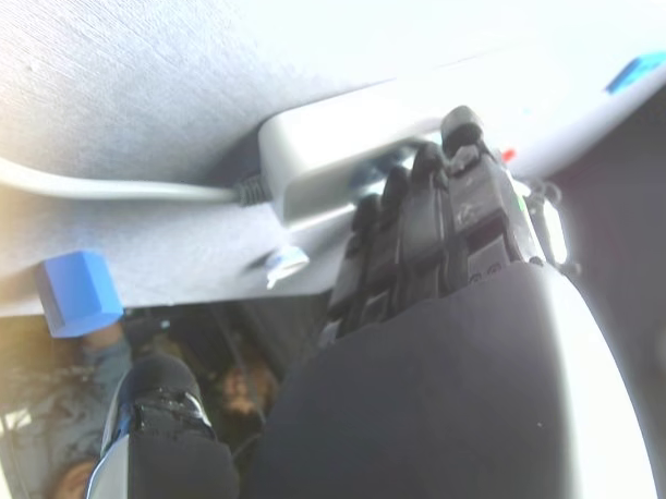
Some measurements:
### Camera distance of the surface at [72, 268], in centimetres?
18.2

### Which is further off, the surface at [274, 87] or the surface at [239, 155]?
surface at [239, 155]

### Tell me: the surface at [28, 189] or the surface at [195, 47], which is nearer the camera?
surface at [195, 47]

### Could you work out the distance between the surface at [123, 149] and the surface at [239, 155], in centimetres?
4.9

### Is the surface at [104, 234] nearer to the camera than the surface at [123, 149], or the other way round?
surface at [123, 149]

